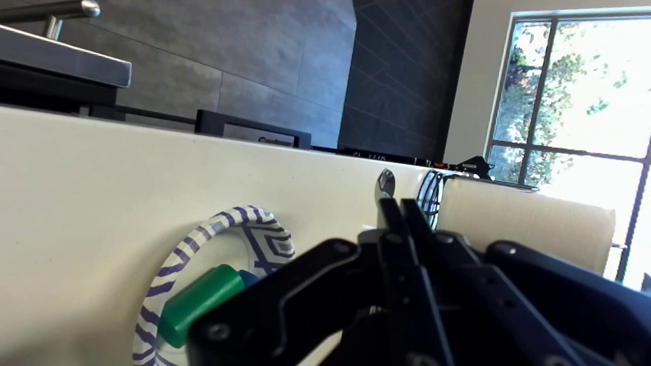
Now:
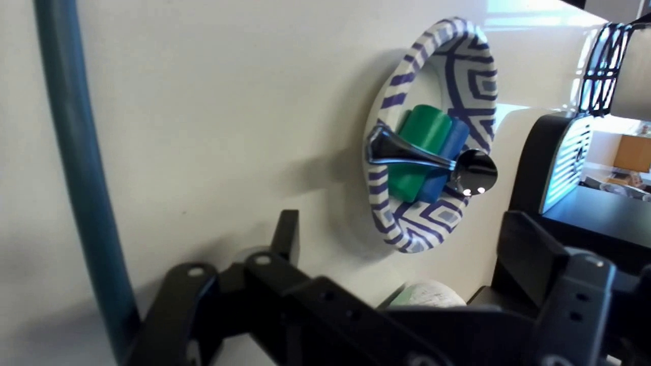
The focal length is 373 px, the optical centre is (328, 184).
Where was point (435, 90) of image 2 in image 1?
[240, 247]
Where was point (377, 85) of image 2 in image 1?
[167, 253]
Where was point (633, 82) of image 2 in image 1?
[447, 219]
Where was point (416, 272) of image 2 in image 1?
out of view
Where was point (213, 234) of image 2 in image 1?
out of view
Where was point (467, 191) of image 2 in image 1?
hidden
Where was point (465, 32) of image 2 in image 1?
[246, 217]
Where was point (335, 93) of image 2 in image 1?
[119, 266]
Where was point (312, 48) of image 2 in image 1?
[92, 234]
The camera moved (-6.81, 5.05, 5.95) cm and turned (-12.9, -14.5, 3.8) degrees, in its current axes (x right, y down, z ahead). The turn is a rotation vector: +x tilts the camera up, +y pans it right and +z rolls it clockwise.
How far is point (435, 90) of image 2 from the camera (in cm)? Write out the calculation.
In image 1: (240, 247)
Lens distortion: small
Corrected for the turn = (240, 247) rotated by (12.9, 14.5, -3.8) degrees = (338, 164)
Disparity in x = 338 - 435 = -97 px
Pixels from centre = 338 - 328 = 10 px
Depth = (focal length * move right - pixels from centre * move ahead) / disparity = (373 * (-6.81) - 10 * 5.95) / (-97) = (-2540.13 - 59.5) / (-97) = -2599.63 / (-97) = 26.8 cm
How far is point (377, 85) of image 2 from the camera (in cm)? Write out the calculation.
In image 1: (167, 253)
Lens distortion: small
Corrected for the turn = (167, 253) rotated by (12.9, 14.5, -3.8) degrees = (274, 173)
Disparity in x = 274 - 377 = -103 px
Pixels from centre = 274 - 328 = -54 px
Depth = (focal length * move right - pixels from centre * move ahead) / disparity = (373 * (-6.81) - (-54) * 5.95) / (-103) = (-2540.13 - (-321.3)) / (-103) = -2218.83 / (-103) = 21.5 cm
